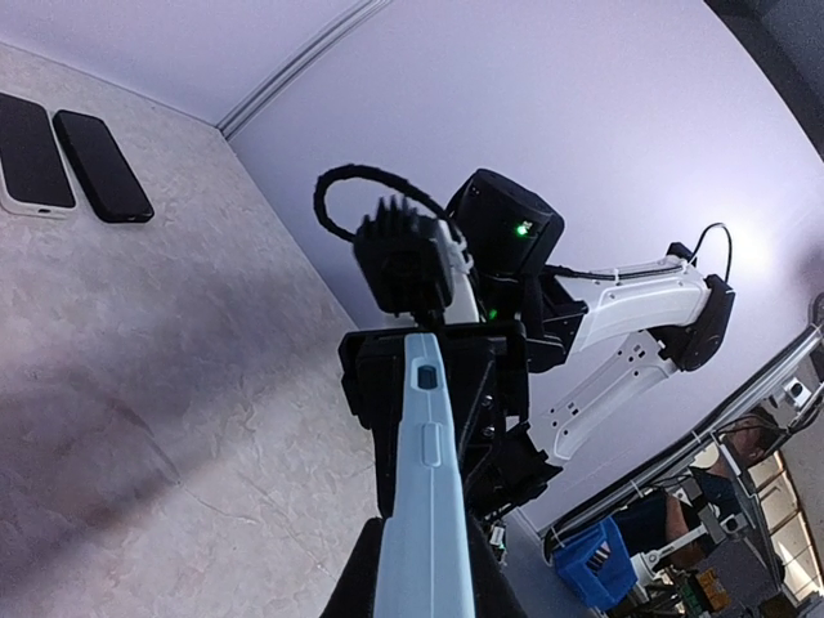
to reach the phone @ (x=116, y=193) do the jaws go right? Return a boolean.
false
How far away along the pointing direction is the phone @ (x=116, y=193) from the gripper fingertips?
roughly 12.1 in
